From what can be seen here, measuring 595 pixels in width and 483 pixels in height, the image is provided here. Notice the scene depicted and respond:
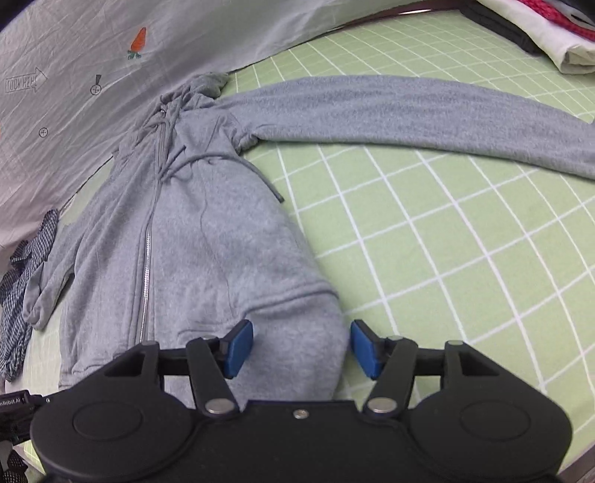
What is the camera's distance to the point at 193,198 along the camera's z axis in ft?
0.835

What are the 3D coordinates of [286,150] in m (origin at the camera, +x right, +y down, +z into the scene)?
(-0.017, -0.111, 0.267)

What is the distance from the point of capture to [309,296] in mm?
140

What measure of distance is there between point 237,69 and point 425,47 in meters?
0.356

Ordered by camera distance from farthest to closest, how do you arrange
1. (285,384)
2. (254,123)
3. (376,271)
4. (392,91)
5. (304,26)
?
(304,26)
(254,123)
(392,91)
(376,271)
(285,384)

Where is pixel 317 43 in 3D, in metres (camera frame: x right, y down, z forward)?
(0.026, -0.403, 0.402)

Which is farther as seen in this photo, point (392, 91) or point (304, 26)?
point (304, 26)

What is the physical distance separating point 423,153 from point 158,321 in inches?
10.26

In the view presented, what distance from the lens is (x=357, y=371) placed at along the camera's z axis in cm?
15.4

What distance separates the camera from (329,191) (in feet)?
0.733

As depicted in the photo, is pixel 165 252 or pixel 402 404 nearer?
pixel 402 404

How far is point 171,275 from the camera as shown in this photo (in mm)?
219

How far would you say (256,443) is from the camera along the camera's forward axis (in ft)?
0.149

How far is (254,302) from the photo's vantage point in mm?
148

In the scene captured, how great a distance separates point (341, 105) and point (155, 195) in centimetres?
23.3

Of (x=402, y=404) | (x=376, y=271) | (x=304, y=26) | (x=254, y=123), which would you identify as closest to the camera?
(x=402, y=404)

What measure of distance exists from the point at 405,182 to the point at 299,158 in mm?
105

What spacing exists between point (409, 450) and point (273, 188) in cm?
22.9

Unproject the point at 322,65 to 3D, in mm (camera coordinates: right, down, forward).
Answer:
(28, -294, 345)

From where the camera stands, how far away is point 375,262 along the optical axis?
7.19 inches

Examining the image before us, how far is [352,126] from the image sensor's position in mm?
242

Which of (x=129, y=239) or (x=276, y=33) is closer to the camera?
(x=129, y=239)

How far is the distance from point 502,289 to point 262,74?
463 mm
